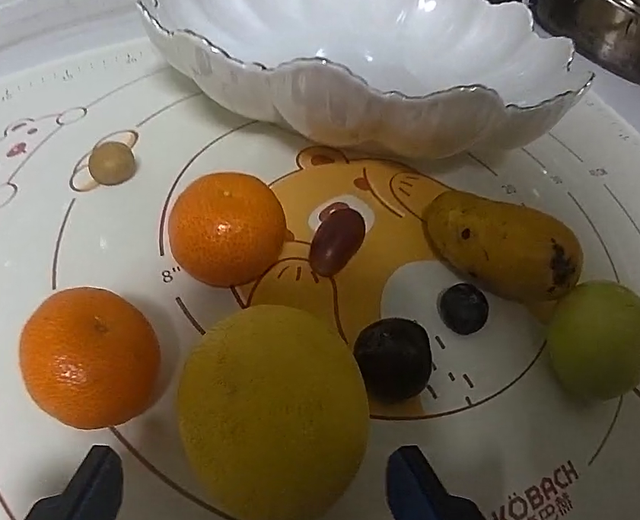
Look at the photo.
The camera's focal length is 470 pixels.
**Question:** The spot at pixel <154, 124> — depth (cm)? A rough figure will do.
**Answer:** About 26 centimetres

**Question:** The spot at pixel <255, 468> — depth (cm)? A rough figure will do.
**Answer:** About 10 centimetres

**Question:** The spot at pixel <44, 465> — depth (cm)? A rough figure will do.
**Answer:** About 13 centimetres

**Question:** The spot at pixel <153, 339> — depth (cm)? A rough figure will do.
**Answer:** About 14 centimetres

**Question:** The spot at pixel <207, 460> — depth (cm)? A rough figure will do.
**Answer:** About 11 centimetres

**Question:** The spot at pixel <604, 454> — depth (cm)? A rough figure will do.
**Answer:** About 16 centimetres

